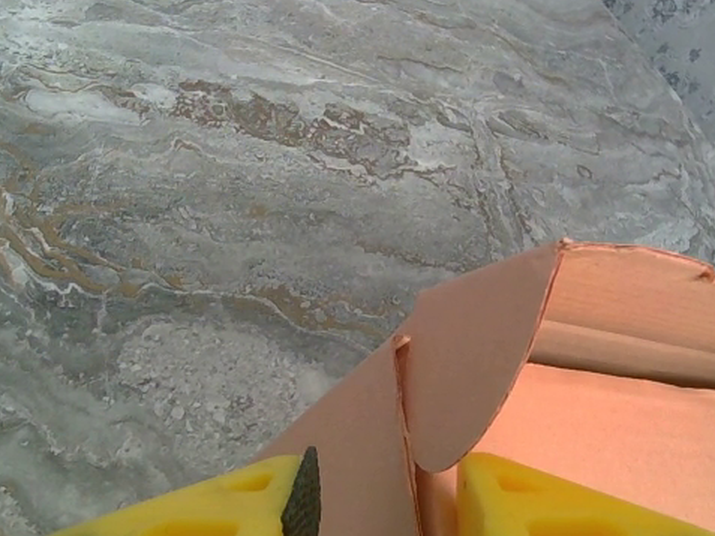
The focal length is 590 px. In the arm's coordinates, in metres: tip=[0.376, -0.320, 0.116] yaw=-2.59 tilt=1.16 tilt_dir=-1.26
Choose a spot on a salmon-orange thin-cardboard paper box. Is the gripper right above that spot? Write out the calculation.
Salmon-orange thin-cardboard paper box: pixel (643, 378)
Going straight down, the gripper lands at: (379, 488)
Gap right in the picture ≈ 0.072 m
Gap up in the picture ≈ 0.037 m
Picture right, in the arm's axes = (cos(yaw), sin(yaw)) = (cos(-2.59), sin(-2.59)) = (-0.852, -0.524)
Picture up, in the arm's axes = (-sin(yaw), cos(yaw)) = (0.524, -0.852)
Move = gap right × picture right + gap up × picture up = 0.072 × (-0.852, -0.524) + 0.037 × (0.524, -0.852) = (-0.042, -0.069) m
New position = tip + move = (0.376, -0.320) + (-0.042, -0.069) = (0.334, -0.389) m
Length of the move = √((-0.042)² + (-0.069)²) = 0.081 m
Lined up (within 0.02 m)? 0.081 ≥ 0.02, so no
